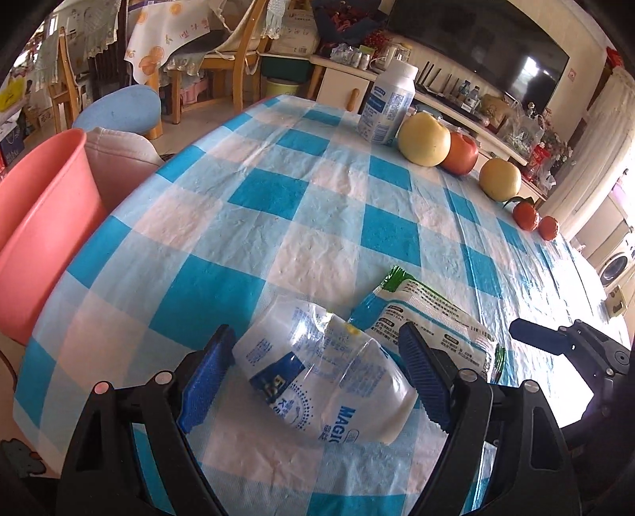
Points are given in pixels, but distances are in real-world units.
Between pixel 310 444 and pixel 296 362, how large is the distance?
49mm

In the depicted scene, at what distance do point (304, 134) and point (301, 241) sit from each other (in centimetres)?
18.7

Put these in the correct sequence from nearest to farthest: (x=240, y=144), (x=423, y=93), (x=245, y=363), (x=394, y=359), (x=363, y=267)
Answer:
(x=245, y=363)
(x=394, y=359)
(x=363, y=267)
(x=240, y=144)
(x=423, y=93)

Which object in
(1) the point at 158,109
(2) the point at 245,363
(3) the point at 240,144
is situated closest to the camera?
(2) the point at 245,363

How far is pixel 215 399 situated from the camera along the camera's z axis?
0.10 m

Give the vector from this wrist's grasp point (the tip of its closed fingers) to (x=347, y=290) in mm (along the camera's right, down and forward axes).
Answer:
(19, -16, 30)

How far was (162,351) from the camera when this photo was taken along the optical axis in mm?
106

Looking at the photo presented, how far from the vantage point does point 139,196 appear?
0.15 metres

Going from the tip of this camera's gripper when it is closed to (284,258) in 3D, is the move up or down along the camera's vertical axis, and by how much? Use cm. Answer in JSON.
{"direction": "up", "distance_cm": 3.8}

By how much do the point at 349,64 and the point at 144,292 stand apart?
1.35 meters

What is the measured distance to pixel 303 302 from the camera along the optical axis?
0.380 ft

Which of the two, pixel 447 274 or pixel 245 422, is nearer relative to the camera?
pixel 245 422

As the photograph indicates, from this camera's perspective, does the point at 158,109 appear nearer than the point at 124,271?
No

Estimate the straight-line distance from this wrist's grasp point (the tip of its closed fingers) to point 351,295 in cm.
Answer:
3.8

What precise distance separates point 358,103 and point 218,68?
777mm

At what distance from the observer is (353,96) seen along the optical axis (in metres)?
1.08

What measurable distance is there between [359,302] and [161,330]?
12.3 centimetres

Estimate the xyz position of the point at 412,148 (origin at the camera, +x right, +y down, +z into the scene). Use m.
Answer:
(0.130, -0.158, 0.294)

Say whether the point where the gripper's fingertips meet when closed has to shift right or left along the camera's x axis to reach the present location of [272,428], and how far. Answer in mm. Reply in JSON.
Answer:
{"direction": "left", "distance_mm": 23}

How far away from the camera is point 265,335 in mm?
96

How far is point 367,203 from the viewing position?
22.5cm

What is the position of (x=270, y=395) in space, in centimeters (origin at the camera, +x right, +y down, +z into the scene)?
(-2.1, 5.8, 9.4)

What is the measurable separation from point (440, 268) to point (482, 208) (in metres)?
0.20

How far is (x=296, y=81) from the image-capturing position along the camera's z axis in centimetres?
113.4

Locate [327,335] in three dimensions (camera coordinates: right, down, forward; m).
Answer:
(0.004, 0.036, 0.118)

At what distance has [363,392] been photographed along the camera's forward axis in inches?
4.06

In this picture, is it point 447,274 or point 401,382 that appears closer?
point 401,382
